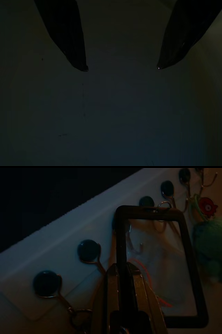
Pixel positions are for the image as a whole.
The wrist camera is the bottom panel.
Question: please estimate depth for the point at (190,315)
Reply in plain English.
Answer: Roughly 10.9 cm.

Question: From the camera, how far is the point at (30,214)? Reply in plain English.
Answer: About 11.2 cm.

Question: between the point at (13,271) and the point at (107,207) which is further from camera
Reply in plain English.
Answer: It's the point at (107,207).

